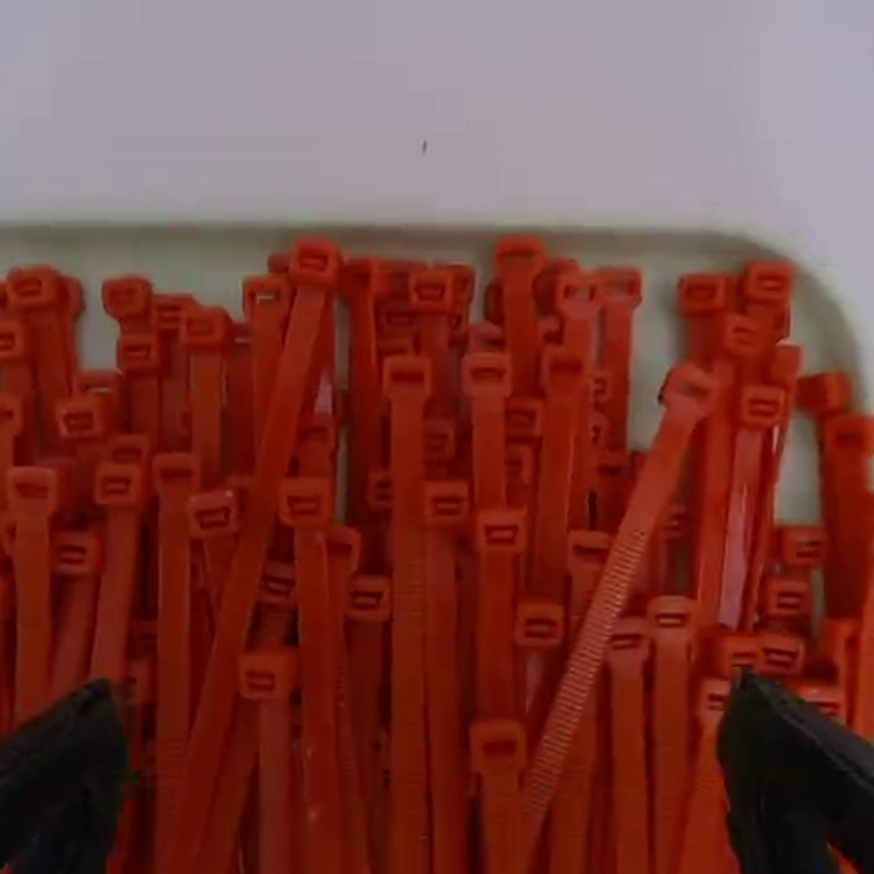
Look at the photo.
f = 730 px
Depth reading at the tray at column 184, row 237?
=> 15.0 cm
how far should the hand go to the side and up or down to be in front of the tray at column 184, row 237
=> 5.0 cm to the left, 4.6 cm up
